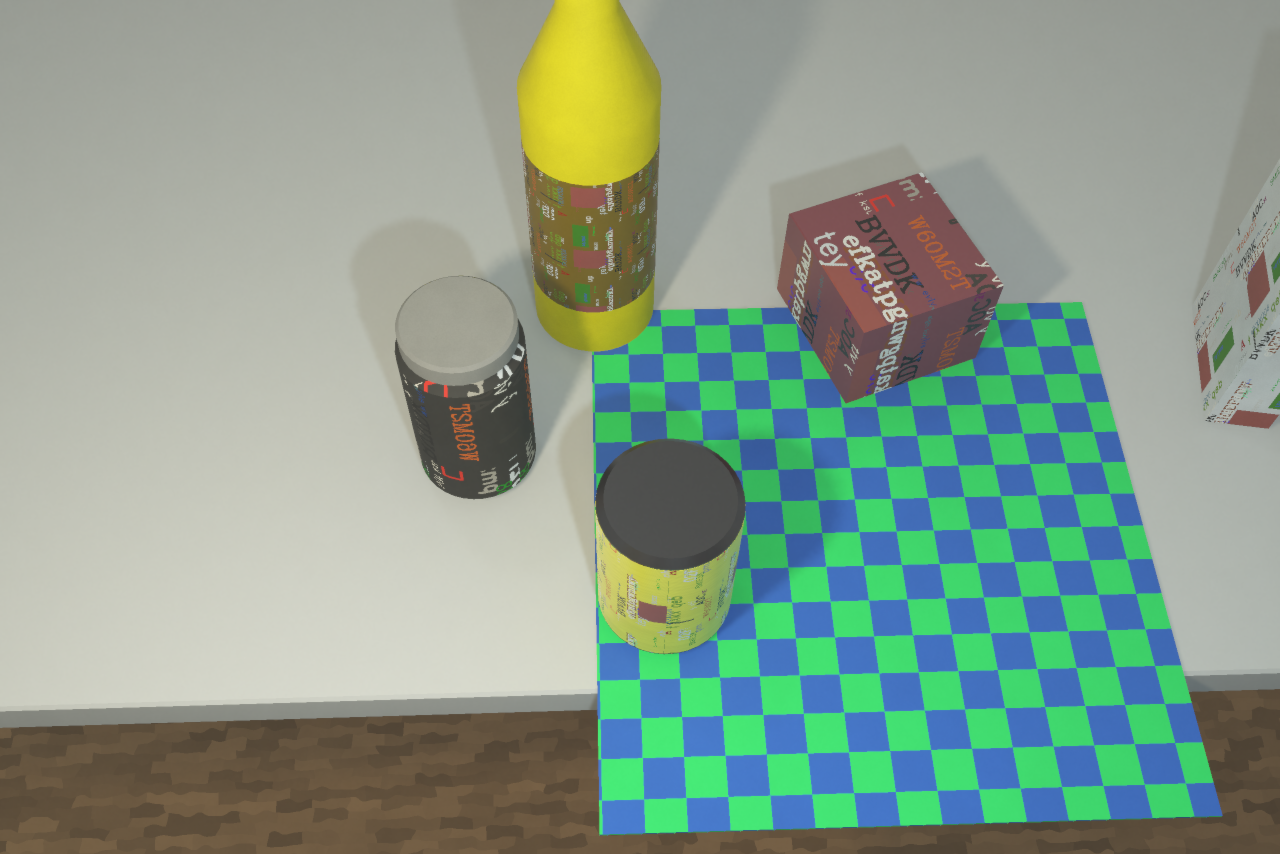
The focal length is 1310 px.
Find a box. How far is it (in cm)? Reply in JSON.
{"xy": [886, 286], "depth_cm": 75.8}
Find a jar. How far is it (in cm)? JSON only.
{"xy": [466, 385], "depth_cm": 66.8}
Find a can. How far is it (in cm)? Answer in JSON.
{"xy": [667, 544], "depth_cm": 62.5}
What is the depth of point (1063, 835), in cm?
157.5
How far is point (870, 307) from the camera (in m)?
0.750
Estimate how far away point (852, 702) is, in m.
0.698
